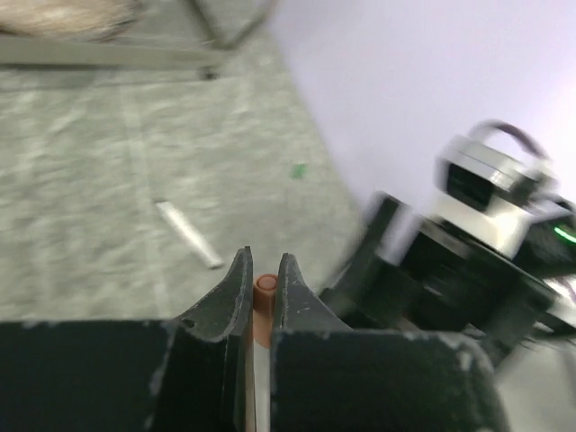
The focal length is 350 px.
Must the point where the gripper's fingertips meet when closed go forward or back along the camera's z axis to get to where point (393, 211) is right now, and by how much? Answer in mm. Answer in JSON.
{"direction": "forward", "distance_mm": 113}

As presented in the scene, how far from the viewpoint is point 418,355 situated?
0.032m

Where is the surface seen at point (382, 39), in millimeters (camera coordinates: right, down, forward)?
(179, -334, 652)

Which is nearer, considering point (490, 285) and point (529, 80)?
point (490, 285)

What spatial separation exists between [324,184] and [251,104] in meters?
0.211

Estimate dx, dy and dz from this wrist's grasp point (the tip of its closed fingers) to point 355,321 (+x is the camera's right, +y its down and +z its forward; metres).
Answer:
(0.063, 0.068, 0.142)

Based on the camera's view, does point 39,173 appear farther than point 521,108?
No

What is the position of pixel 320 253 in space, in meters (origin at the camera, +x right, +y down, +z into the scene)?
(0.060, 0.061, 0.621)

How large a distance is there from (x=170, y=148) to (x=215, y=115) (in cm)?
11.0

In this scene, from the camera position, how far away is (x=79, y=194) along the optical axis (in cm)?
34.2

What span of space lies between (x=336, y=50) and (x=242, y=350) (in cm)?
74.6

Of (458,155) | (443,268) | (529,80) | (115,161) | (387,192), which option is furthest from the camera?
(387,192)

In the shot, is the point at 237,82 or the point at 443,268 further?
the point at 237,82

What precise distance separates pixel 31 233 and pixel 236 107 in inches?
13.88

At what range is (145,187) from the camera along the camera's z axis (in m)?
0.399

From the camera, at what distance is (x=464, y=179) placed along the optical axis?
0.232m

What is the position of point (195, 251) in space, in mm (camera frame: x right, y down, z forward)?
(-110, 40, 425)

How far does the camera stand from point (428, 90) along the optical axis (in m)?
0.646

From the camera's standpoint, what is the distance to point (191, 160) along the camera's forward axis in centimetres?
46.1

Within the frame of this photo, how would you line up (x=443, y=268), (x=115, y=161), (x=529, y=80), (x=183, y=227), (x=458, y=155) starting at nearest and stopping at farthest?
(x=458, y=155)
(x=443, y=268)
(x=115, y=161)
(x=183, y=227)
(x=529, y=80)

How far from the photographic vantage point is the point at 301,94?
74.2 centimetres

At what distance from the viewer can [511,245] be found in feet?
0.921

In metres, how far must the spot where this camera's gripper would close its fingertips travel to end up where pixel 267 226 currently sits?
0.387

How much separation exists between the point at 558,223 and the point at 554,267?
0.111 ft

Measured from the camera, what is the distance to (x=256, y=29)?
45.8cm

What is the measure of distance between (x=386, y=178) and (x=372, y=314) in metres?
0.514

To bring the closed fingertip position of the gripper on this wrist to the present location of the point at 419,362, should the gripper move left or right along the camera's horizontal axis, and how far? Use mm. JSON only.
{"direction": "right", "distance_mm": 18}
